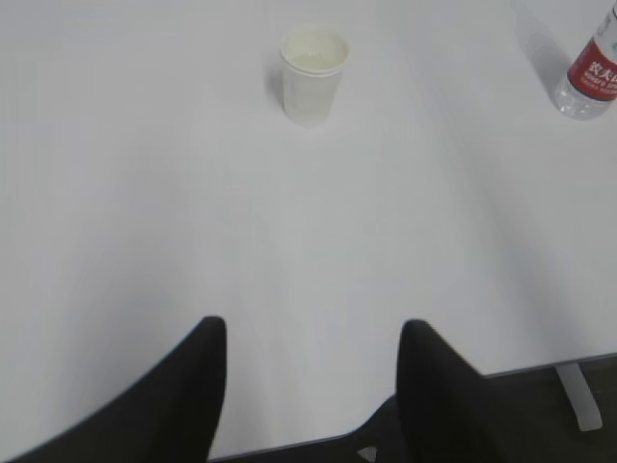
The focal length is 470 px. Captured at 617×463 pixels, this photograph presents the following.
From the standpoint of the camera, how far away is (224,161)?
19.06 inches

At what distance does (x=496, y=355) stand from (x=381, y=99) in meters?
0.308

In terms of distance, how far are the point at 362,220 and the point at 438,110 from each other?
18.9 cm

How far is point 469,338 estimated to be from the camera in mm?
402

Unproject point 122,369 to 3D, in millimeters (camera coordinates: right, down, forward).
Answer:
(-141, 117, 362)

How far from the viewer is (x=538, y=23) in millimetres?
672

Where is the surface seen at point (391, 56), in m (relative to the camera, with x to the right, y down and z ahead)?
(0.106, -0.202, 0.604)

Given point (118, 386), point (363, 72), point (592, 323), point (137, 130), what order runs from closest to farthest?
point (118, 386) < point (592, 323) < point (137, 130) < point (363, 72)

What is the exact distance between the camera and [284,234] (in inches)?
17.41

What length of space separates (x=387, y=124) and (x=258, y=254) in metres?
0.220

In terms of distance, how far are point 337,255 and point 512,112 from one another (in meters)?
0.297

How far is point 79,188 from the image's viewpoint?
0.450 metres

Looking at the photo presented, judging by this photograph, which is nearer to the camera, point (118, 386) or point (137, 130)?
point (118, 386)

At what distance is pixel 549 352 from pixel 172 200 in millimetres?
360

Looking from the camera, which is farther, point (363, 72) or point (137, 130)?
point (363, 72)

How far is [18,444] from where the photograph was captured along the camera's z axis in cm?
32.8

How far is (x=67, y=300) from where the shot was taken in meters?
0.388

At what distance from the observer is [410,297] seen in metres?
0.418

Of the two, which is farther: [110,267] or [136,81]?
[136,81]

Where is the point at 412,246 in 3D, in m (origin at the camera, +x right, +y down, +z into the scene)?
(0.098, 0.029, 0.448)

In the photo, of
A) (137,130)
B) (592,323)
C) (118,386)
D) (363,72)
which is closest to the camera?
(118,386)

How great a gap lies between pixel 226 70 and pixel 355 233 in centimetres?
26.0

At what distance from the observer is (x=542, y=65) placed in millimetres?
621
